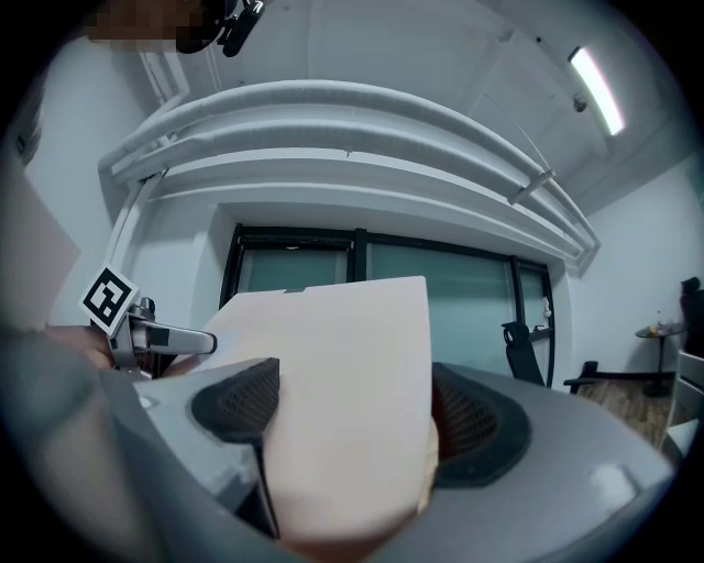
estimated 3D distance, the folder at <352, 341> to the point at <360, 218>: 103.8 centimetres
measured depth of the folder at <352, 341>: 10.4 centimetres
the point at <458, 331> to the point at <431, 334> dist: 26.4 centimetres
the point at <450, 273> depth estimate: 131.8 centimetres
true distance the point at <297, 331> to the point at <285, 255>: 115.9 centimetres
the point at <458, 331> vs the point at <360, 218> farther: The point at <458, 331>
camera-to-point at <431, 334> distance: 117.2 centimetres
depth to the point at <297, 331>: 11.9 centimetres
